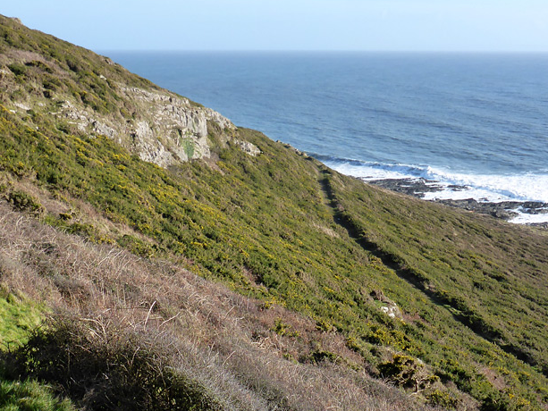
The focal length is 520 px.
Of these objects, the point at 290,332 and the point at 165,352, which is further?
the point at 290,332

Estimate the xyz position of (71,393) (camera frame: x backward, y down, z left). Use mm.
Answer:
(-8459, 3064, 3268)

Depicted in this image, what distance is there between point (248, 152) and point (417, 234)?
614 inches

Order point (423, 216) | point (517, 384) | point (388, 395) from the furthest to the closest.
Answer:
point (423, 216), point (517, 384), point (388, 395)

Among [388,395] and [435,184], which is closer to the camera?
[388,395]

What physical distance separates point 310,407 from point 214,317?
5.44 metres

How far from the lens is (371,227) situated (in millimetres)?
38825

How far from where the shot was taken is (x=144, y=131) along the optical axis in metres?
35.3

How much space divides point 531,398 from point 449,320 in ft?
24.1

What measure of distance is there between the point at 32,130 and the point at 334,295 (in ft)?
52.5

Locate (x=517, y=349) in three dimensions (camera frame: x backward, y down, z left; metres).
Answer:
(-24.68, 7.24, -12.24)

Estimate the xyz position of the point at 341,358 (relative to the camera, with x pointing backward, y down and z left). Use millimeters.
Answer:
(-16359, 4983, -2192)

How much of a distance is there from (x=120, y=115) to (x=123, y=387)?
93.4 feet

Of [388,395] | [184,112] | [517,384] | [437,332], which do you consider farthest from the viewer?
[184,112]

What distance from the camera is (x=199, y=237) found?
937 inches

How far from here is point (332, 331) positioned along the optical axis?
62.6 ft

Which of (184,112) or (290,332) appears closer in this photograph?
(290,332)

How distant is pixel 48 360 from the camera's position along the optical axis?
897cm

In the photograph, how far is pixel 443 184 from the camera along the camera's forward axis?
75664 millimetres

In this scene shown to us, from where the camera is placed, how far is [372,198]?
159 feet

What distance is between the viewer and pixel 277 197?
127 feet

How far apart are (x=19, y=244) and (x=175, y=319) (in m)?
4.98

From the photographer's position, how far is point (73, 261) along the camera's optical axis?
14.6 meters
